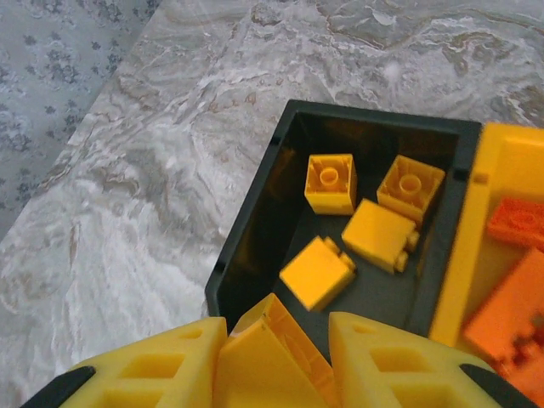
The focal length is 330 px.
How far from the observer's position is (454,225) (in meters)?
0.17

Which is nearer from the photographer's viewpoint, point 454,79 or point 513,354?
point 513,354

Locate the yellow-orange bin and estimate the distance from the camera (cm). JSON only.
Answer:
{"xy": [463, 255], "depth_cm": 15.8}

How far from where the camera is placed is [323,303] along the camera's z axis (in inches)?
9.29

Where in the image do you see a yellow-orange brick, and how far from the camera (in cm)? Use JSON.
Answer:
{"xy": [260, 368], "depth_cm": 7.7}

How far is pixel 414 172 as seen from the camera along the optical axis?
21.8 centimetres

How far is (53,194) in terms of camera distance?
40.3 cm

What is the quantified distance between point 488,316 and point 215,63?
364 mm

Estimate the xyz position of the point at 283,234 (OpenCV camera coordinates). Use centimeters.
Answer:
(0.8, 2.3, 25.8)

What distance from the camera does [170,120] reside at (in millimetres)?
381

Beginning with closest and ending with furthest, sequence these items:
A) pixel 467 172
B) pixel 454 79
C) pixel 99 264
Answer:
pixel 467 172, pixel 454 79, pixel 99 264

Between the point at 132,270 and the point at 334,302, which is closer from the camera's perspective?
the point at 334,302

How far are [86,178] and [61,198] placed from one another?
1.54 inches

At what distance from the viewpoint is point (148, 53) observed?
17.61 inches

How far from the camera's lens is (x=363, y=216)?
8.98 inches

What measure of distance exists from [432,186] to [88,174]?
37.1 cm

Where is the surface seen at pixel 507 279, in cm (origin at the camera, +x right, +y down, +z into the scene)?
(13.3, 4.2, 18.6)

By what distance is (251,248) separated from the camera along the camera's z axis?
0.22 metres

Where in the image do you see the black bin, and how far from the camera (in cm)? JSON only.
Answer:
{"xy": [252, 223], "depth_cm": 21.1}

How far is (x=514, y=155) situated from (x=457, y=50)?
0.527 ft
